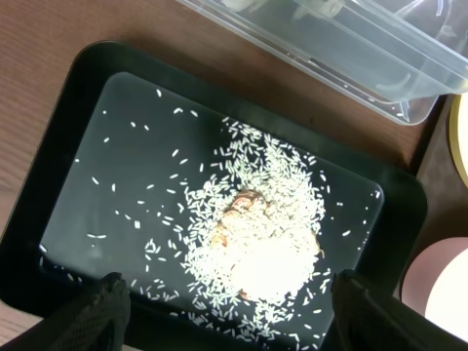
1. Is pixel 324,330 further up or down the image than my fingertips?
Down
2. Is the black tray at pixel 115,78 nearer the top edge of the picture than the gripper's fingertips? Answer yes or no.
Yes
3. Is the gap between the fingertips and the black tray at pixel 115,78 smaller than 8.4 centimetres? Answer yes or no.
No
